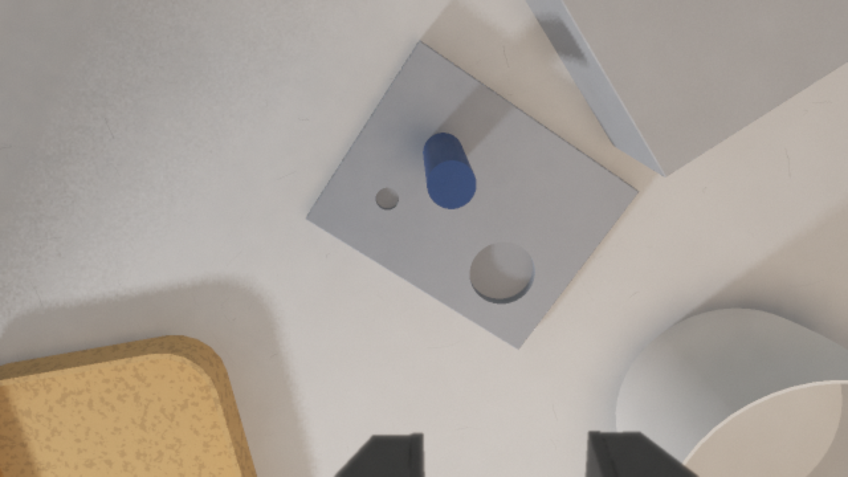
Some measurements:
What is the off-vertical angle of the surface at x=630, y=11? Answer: 90°.
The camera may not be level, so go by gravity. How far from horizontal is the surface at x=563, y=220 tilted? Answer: 0°.
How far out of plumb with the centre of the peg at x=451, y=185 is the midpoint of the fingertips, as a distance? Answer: 0.9 inches.
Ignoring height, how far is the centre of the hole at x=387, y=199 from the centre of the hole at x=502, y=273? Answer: 2.3 inches.
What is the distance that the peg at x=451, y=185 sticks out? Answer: 2.3 inches.
